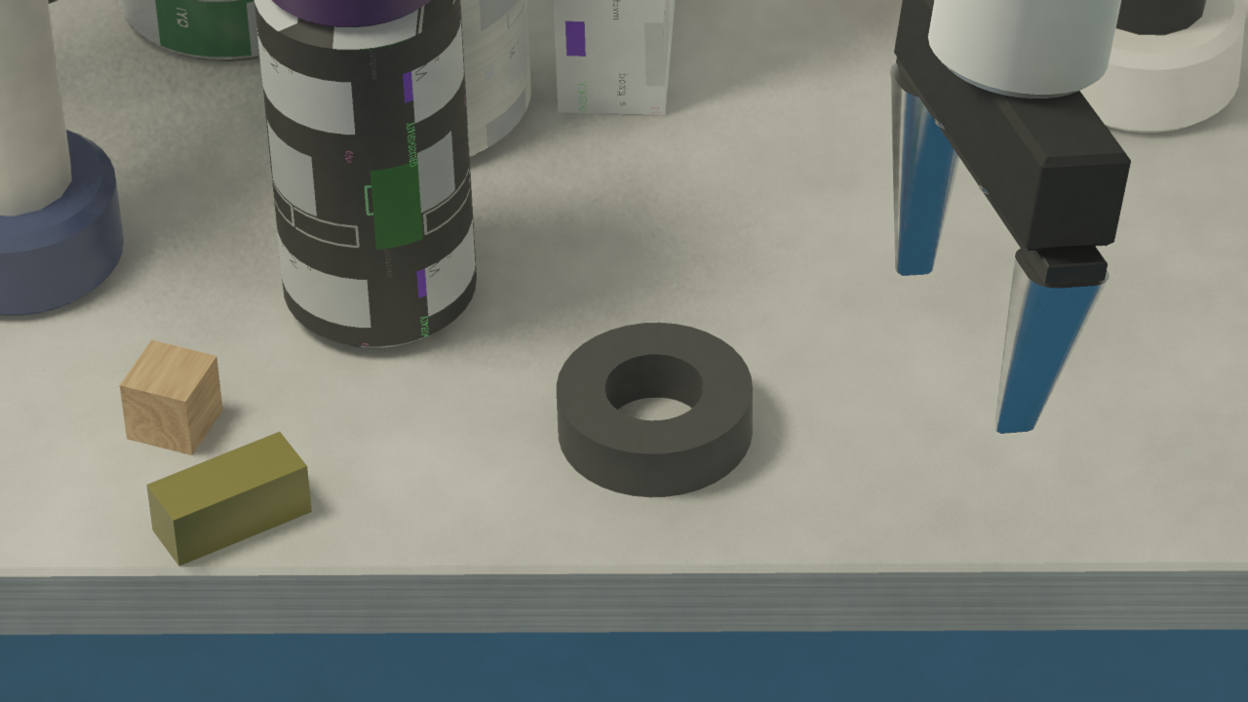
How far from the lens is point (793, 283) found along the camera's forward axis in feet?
4.673

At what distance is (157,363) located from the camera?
136.5 centimetres

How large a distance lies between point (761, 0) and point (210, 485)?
331mm

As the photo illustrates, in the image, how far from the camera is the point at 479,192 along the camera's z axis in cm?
146.4

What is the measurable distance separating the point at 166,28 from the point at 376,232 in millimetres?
191

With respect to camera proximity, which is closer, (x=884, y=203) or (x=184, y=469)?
(x=184, y=469)

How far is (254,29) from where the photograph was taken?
1.511 m

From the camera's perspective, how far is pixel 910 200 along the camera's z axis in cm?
117.9

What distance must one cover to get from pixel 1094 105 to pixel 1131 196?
0.133ft

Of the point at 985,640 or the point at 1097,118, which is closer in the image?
the point at 1097,118

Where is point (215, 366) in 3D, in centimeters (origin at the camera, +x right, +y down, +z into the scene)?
(-13.3, 0.5, 136.8)

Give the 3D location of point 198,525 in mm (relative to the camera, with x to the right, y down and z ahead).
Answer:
(-134, 55, 1321)

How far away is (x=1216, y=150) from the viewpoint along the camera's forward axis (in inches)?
57.98

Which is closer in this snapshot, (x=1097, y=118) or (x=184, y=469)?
(x=1097, y=118)

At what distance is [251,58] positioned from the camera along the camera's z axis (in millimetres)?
1520

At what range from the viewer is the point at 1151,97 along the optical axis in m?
1.466

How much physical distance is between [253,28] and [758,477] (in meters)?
0.283
